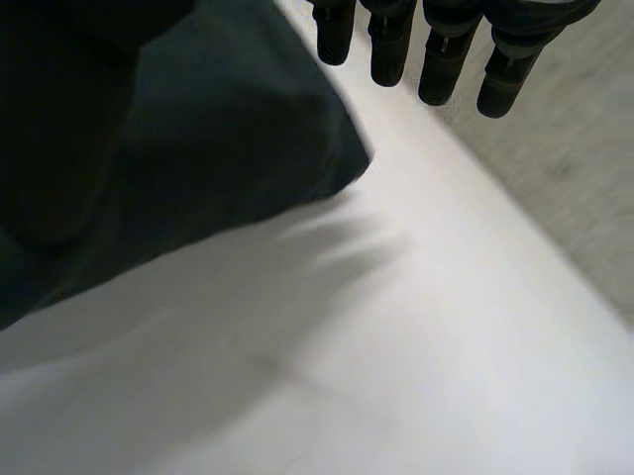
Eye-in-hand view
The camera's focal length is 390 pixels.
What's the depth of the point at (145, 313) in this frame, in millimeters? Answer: 148
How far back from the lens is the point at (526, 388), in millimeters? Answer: 262
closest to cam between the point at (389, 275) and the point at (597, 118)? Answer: point at (389, 275)
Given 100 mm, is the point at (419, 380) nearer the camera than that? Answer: No.
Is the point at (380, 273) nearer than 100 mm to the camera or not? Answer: No.
